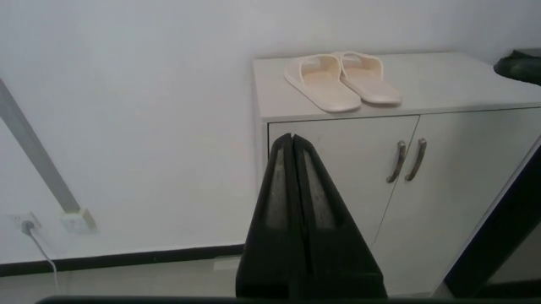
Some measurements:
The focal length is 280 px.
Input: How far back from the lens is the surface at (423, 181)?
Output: about 47.5 cm
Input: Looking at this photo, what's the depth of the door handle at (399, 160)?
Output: about 42.9 cm
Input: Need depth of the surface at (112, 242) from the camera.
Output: about 81.5 cm
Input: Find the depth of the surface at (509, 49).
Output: about 64.2 cm
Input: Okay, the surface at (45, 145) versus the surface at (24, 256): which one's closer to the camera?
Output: the surface at (45, 145)
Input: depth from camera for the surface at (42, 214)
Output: about 72.2 cm
